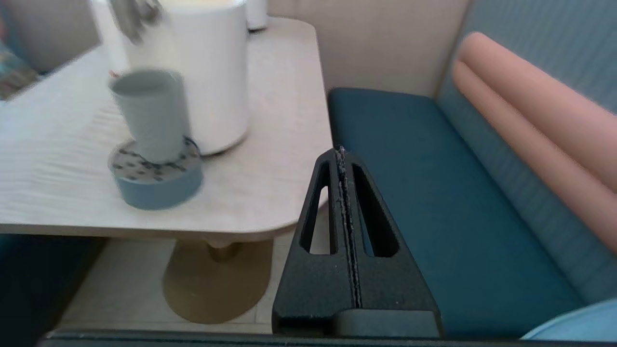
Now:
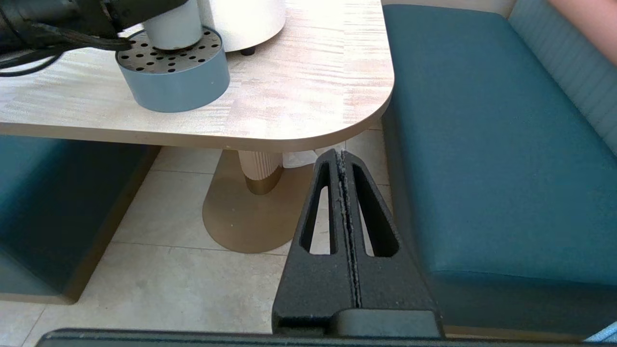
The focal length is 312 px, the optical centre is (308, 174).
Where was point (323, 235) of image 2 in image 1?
hidden
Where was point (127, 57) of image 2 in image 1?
[121, 167]
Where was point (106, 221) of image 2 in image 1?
[57, 300]
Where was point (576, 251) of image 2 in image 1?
[497, 304]
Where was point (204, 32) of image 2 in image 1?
[185, 143]
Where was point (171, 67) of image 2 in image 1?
[159, 176]
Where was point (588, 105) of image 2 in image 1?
[498, 176]
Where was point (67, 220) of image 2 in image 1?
[15, 303]
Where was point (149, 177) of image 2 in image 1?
[106, 248]
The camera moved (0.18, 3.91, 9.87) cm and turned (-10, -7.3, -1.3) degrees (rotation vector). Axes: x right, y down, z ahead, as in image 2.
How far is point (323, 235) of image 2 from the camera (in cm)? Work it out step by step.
Match in image 1: hidden, so can't triangulate
Estimated depth ≈ 111.5 cm
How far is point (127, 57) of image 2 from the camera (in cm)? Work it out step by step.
Match in image 1: (121, 167)
Lens distortion: small
Corrected for the turn = (121, 167) rotated by (10, 7.3, 1.3) degrees = (169, 110)
Parallax in y = 110 − 57 = 53 px
Pixels from centre = 110 − 174 = -64 px
Depth = (focal length × move down − pixels from centre × move ahead) / parallax = (312 × 3.91 − (-64) × 9.87) / 53 = (1219.92 − (-631.68)) / 53 = 1851.6 / 53 = 34.9 cm
